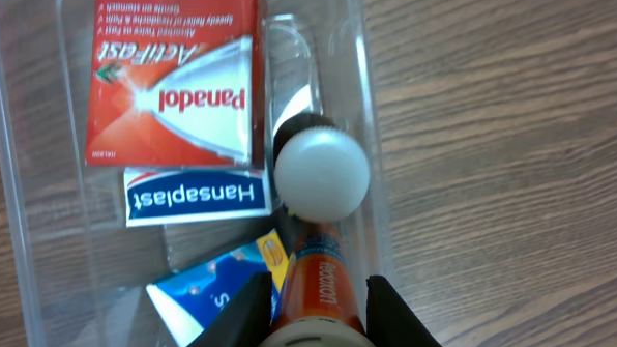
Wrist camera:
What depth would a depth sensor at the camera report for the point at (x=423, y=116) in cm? 21.7
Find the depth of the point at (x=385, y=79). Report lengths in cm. 21.6
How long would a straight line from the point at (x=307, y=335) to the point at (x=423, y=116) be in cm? 18.1
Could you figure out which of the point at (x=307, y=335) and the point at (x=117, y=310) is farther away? point at (x=117, y=310)
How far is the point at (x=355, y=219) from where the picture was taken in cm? 22.1
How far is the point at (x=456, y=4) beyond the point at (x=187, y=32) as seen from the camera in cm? 7.0
